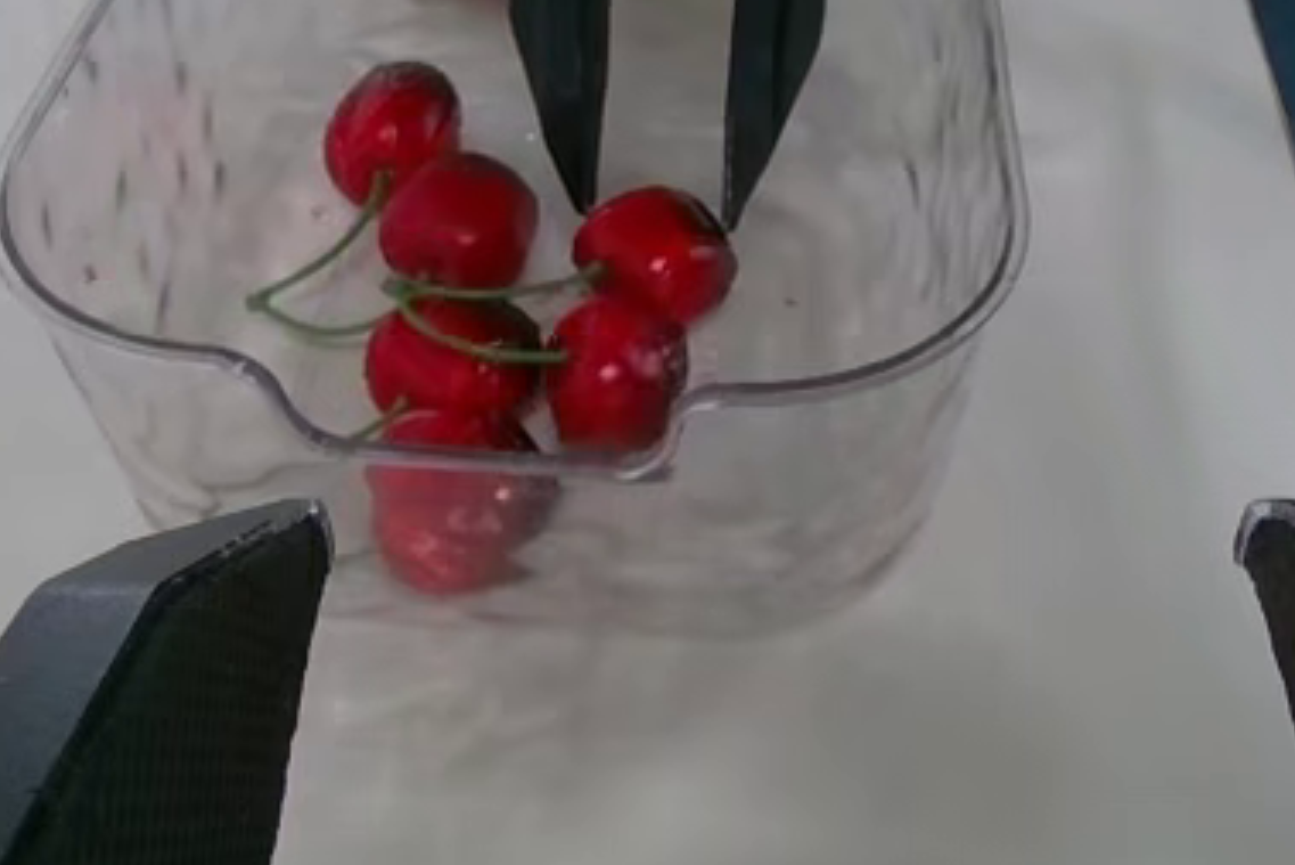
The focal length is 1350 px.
Does the cherry at pixel 657,247 have a width larger than 2.1 cm?
yes
